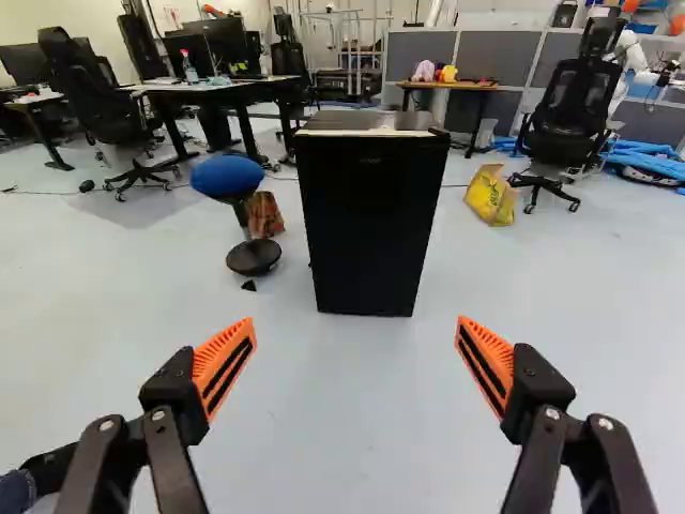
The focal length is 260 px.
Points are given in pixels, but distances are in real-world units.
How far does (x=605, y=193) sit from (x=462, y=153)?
56.08 inches

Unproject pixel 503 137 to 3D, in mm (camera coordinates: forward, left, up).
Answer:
(3074, -1822, 1569)

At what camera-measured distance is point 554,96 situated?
1.707 m

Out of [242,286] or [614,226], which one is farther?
[614,226]

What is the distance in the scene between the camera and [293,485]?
0.738m

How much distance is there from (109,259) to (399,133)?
1.873 m

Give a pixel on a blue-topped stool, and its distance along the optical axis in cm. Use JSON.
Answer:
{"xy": [226, 177], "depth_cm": 105.8}

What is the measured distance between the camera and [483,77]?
9.304 feet

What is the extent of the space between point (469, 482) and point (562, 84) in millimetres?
2255

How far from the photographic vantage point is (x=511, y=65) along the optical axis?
268.9 centimetres

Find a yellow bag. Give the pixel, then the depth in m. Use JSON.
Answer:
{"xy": [489, 195], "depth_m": 1.821}

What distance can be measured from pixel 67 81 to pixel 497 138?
388.7cm

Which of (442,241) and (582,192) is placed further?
(582,192)

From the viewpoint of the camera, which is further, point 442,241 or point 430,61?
point 430,61

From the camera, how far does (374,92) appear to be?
5.681 meters

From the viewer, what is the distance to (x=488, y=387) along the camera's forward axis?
136 millimetres

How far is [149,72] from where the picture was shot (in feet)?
11.848

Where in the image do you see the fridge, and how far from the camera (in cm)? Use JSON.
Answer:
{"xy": [370, 220], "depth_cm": 88.3}

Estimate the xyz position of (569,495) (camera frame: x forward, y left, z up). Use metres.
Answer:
(0.735, -0.651, -0.685)

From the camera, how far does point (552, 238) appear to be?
1.688m

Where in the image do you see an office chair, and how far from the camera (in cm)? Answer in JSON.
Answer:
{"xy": [562, 106], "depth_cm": 162.4}
